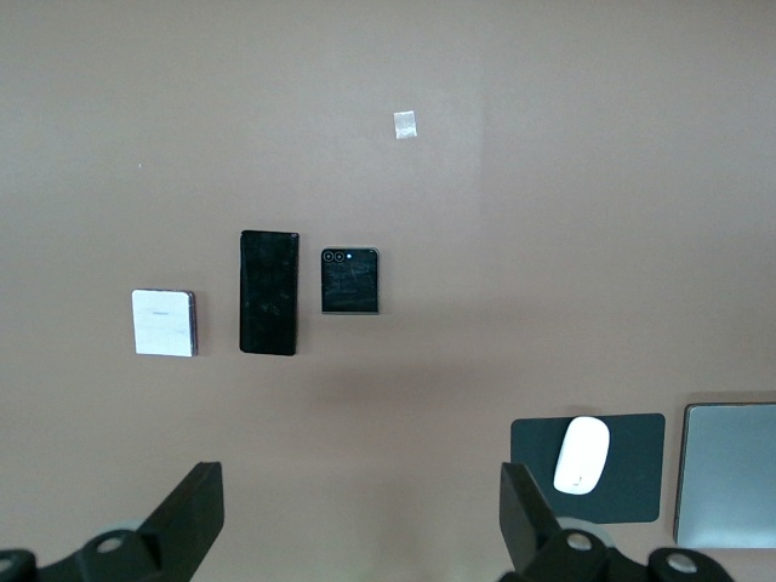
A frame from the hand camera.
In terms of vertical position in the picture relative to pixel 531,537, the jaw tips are further up.
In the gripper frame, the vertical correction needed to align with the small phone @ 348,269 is 5.8 cm up.
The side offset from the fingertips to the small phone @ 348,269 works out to 4.5 cm left.
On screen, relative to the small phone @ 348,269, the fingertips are lower.
